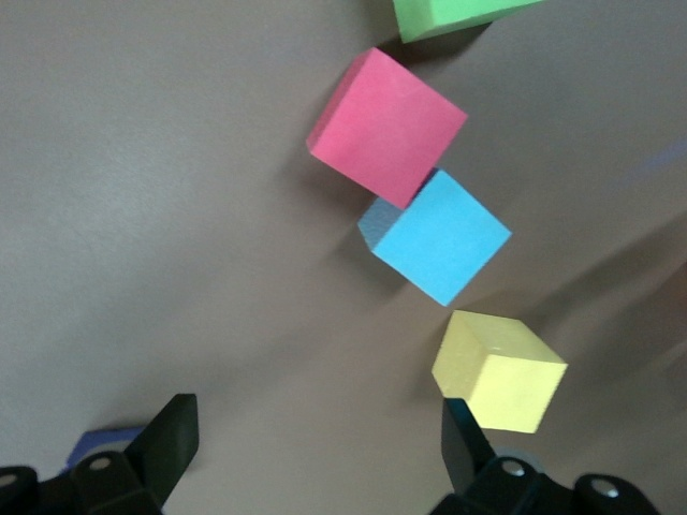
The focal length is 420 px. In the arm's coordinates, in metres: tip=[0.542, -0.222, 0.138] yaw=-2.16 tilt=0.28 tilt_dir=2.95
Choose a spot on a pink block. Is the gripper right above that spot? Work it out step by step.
Pink block: pixel (384, 128)
Going straight down, the gripper lands at: (309, 280)
Gap right in the picture: about 0.043 m
Gap up in the picture: about 0.105 m
Picture right, in the arm's axes = (cos(yaw), sin(yaw)) = (cos(-2.16), sin(-2.16)) = (-0.556, -0.831)
Picture up, in the arm's axes = (-sin(yaw), cos(yaw)) = (0.831, -0.556)
Move = gap right * picture right + gap up * picture up = 0.043 * (-0.556, -0.831) + 0.105 * (0.831, -0.556) = (0.063, -0.094) m
Target = tip + move = (0.542, -0.222) + (0.063, -0.094) = (0.605, -0.316) m
Distance to move = sqrt(0.063^2 + (-0.094)^2) = 0.113 m
Lined up (within 0.02 m)? 0.113 >= 0.02, so no
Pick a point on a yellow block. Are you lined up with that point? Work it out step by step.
Yellow block: pixel (492, 364)
Going straight down, the gripper lands at: (309, 280)
Gap right in the picture: about 0.115 m
Gap up in the picture: about -0.044 m
Picture right, in the arm's axes = (cos(yaw), sin(yaw)) = (cos(-2.16), sin(-2.16)) = (-0.556, -0.831)
Picture up, in the arm's axes = (-sin(yaw), cos(yaw)) = (0.831, -0.556)
Move = gap right * picture right + gap up * picture up = 0.115 * (-0.556, -0.831) + (-0.044) * (0.831, -0.556) = (-0.101, -0.071) m
Target = tip + move = (0.542, -0.222) + (-0.101, -0.071) = (0.441, -0.293) m
Distance to move = sqrt((-0.101)^2 + (-0.071)^2) = 0.123 m
Lined up (within 0.02 m)? 0.123 >= 0.02, so no
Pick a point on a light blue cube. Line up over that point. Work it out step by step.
Light blue cube: pixel (437, 240)
Going straight down, the gripper lands at: (309, 280)
Gap right in the picture: about 0.073 m
Gap up in the picture: about 0.043 m
Picture right, in the arm's axes = (cos(yaw), sin(yaw)) = (cos(-2.16), sin(-2.16)) = (-0.556, -0.831)
Picture up, in the arm's axes = (-sin(yaw), cos(yaw)) = (0.831, -0.556)
Move = gap right * picture right + gap up * picture up = 0.073 * (-0.556, -0.831) + 0.043 * (0.831, -0.556) = (-0.005, -0.085) m
Target = tip + move = (0.542, -0.222) + (-0.005, -0.085) = (0.537, -0.307) m
Distance to move = sqrt((-0.005)^2 + (-0.085)^2) = 0.085 m
Lined up before moving (within 0.02 m)? 0.085 >= 0.02, so no
